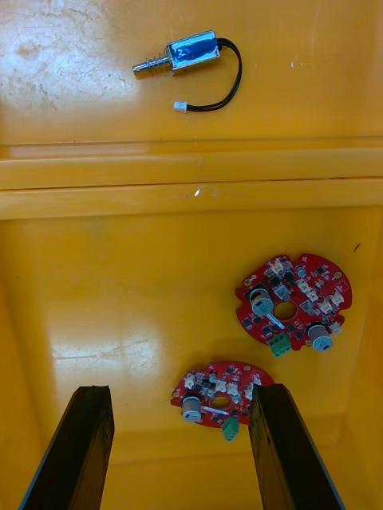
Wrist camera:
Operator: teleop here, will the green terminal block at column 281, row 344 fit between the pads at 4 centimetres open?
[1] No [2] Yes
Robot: 2
